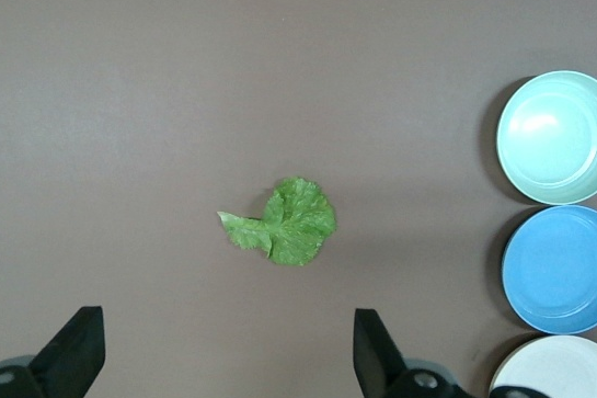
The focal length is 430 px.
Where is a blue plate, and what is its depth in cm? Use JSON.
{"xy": [552, 261], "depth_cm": 65.2}
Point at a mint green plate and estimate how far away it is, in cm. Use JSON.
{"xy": [550, 126], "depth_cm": 63.7}
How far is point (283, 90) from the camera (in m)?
0.63
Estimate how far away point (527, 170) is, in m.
0.64
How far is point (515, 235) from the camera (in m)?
0.63
